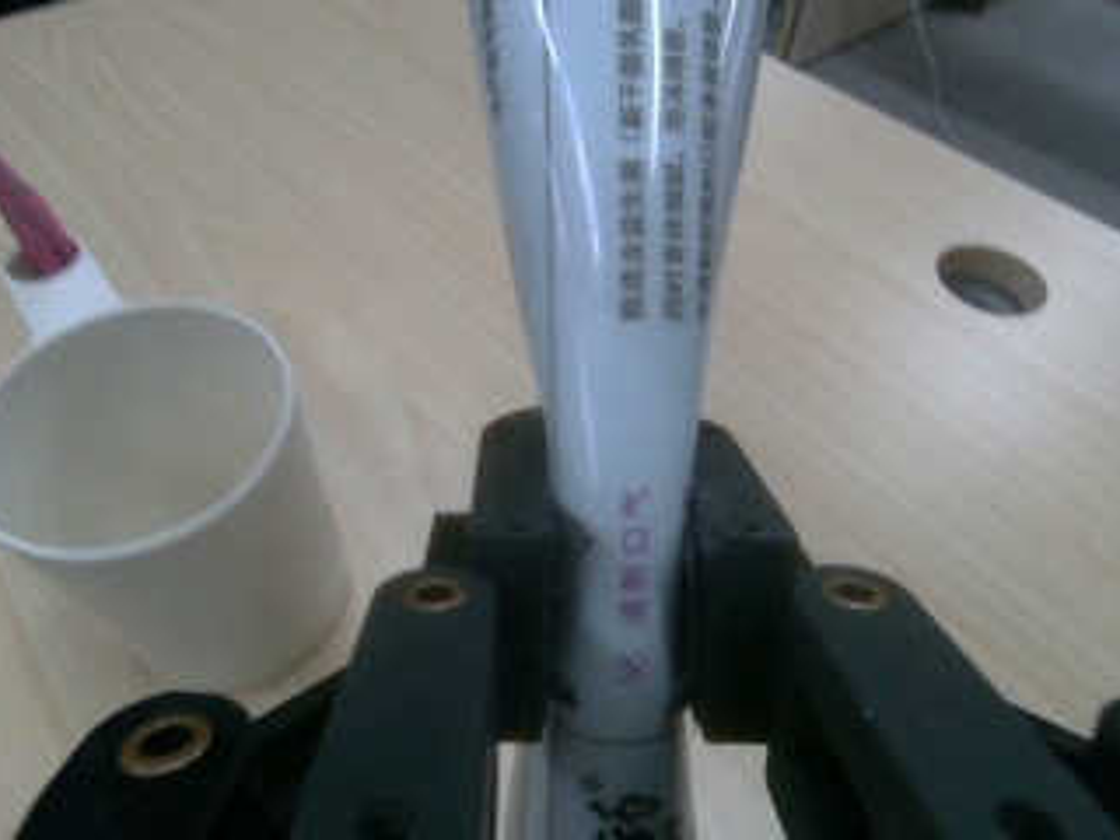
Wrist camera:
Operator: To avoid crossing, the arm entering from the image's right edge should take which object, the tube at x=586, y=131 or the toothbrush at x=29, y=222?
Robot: the tube
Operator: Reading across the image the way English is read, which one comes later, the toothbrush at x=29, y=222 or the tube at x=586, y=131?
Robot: the tube
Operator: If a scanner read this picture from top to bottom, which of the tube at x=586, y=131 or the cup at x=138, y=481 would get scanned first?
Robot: the tube
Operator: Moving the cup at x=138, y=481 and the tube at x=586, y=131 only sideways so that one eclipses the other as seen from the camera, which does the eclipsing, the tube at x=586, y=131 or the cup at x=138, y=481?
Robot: the tube
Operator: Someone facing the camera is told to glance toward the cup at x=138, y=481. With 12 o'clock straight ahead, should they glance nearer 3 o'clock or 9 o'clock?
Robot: 3 o'clock
